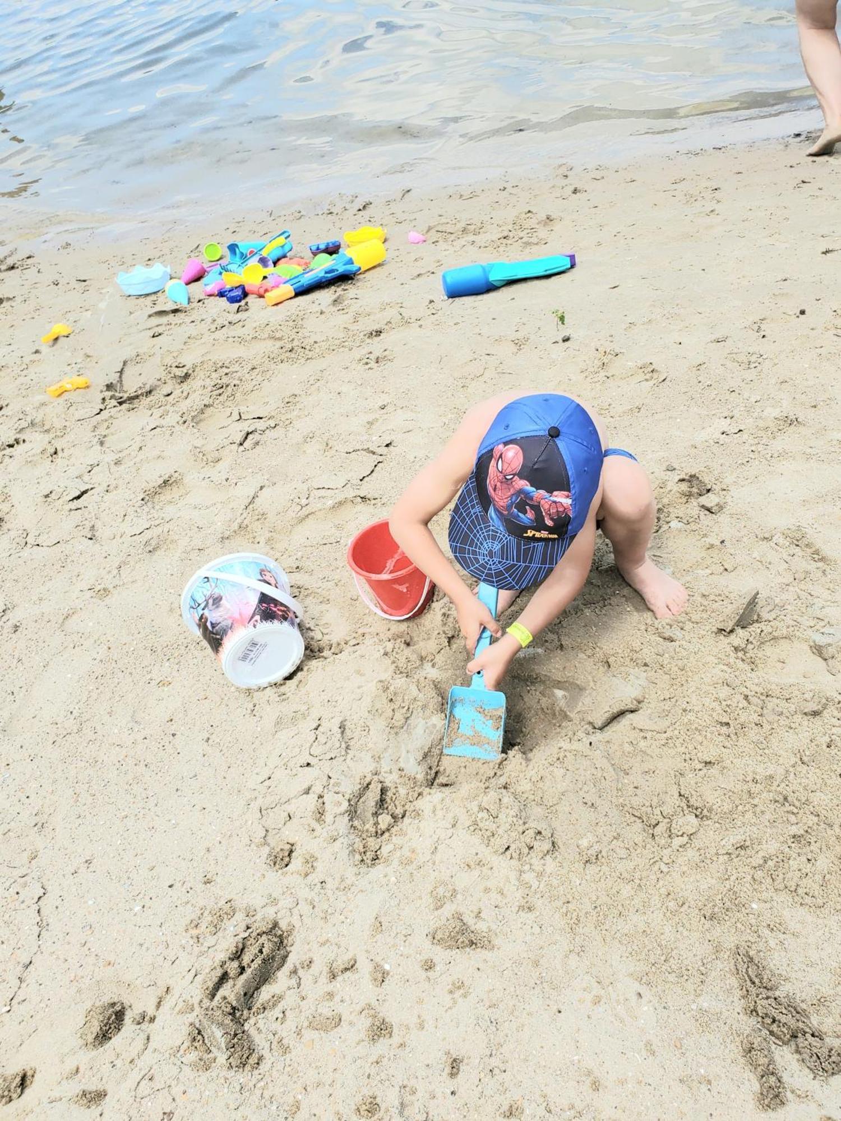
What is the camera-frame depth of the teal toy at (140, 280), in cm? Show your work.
Edges: (116, 282), (170, 275)
True size across the line of sight ≈ 32.7 cm
Apparent size = √((170 - 116)² + (282 - 275)²) = 54 px
Focal length ≈ 790 px
Distance = focal length × true size / apparent size = 790 × 32.7 / 54 = 478.4 cm
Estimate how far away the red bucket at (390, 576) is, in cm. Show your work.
Edges: (356, 534), (416, 615)
True size across the line of sight ≈ 31.1 cm
Apparent size = √((416 - 356)² + (615 - 534)²) = 101 px
Distance = focal length × true size / apparent size = 790 × 31.1 / 101 = 243.3 cm
